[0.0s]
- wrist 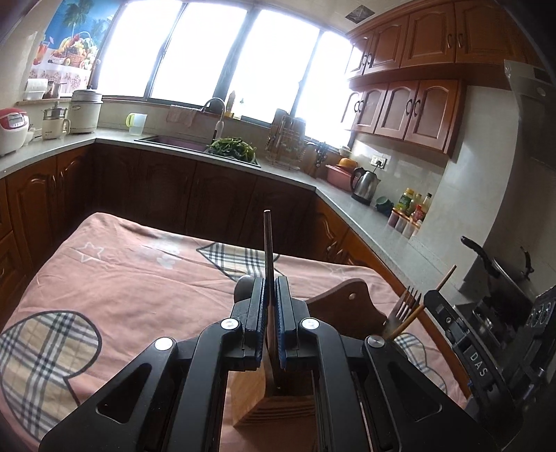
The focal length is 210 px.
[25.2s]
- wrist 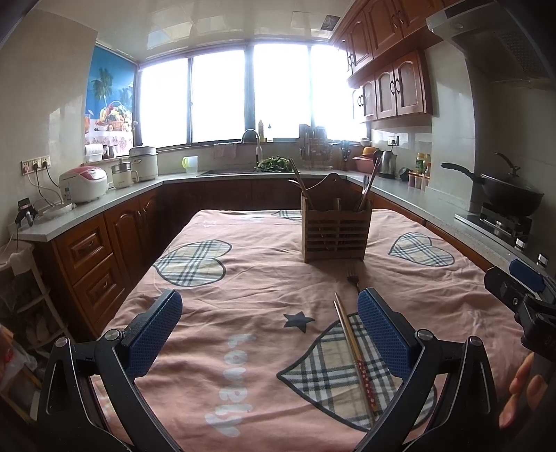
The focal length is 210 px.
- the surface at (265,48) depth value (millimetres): 1757
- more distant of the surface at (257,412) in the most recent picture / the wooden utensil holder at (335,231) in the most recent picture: wooden utensil holder at (335,231) in the most recent picture
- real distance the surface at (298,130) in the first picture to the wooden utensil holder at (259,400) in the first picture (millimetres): 1612
